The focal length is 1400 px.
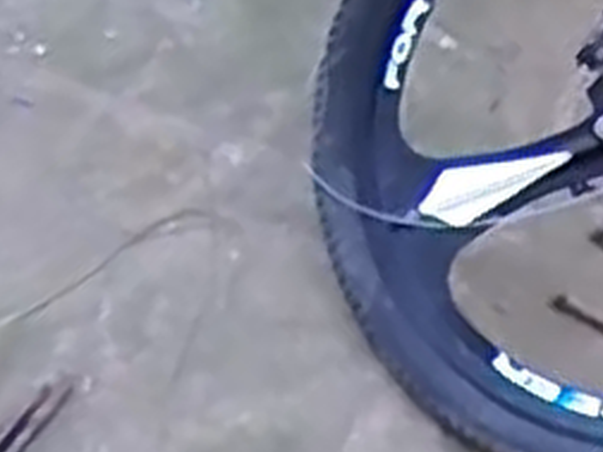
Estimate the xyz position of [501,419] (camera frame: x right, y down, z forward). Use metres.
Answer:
(0.153, 0.150, 1.111)

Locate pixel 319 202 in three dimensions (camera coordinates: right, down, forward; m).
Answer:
(0.015, -0.021, 1.215)

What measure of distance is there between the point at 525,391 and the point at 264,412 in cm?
20.6

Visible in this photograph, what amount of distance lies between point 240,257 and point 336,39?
0.203 meters

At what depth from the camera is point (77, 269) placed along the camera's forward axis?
117.4 cm

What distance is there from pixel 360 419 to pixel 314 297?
110 mm

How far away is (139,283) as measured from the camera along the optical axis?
1181 mm

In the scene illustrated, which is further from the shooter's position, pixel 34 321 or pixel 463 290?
pixel 463 290

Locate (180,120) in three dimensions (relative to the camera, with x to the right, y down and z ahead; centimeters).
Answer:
(-11.2, -9.8, 129.5)

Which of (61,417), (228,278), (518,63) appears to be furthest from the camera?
(518,63)

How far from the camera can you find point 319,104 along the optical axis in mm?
1207

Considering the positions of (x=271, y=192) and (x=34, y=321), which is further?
(x=271, y=192)

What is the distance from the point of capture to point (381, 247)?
1189 millimetres

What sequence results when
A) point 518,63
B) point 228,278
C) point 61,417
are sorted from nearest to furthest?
1. point 61,417
2. point 228,278
3. point 518,63

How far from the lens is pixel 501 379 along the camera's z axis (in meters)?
1.123

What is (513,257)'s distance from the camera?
124.9 centimetres

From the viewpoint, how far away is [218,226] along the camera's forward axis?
1218mm

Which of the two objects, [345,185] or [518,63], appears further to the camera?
[518,63]

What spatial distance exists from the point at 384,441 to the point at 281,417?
0.277 ft

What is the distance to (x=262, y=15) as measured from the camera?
139.9 cm

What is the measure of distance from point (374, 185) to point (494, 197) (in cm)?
11.2

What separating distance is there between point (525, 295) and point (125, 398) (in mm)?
372

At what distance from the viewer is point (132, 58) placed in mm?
1320
